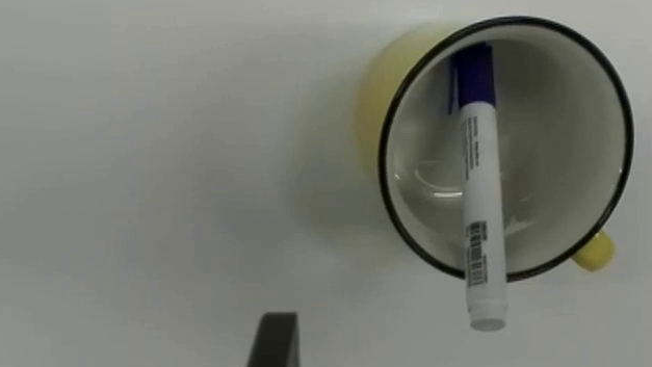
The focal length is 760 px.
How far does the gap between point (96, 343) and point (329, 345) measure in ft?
0.37

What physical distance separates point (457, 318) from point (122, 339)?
166mm

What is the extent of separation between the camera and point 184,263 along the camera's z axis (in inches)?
14.20

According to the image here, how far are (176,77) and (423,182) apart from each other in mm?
120

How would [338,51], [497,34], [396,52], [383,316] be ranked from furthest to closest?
[383,316] > [338,51] > [396,52] > [497,34]

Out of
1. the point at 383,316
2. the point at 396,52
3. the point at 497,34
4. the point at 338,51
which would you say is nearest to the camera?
the point at 497,34

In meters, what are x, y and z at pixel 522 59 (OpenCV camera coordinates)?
(0.083, -0.052, 0.323)

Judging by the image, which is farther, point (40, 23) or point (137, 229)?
point (137, 229)

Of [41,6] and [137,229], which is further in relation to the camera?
[137,229]

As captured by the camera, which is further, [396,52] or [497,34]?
[396,52]

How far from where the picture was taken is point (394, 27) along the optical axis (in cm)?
34.5

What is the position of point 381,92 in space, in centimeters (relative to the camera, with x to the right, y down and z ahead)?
(2.2, -3.6, 30.3)

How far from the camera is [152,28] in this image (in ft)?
1.10

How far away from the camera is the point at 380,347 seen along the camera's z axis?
0.38 meters

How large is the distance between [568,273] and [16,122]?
272 mm

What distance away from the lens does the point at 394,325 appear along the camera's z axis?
1.251ft

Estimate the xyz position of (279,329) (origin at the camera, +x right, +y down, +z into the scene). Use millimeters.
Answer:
(-9, 28, 144)

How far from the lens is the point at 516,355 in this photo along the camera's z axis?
15.52 inches

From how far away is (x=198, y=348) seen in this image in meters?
0.37

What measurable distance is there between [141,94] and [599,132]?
0.19 metres

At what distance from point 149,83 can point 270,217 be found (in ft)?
0.26

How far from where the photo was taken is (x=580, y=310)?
0.39 m

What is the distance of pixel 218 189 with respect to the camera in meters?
0.35
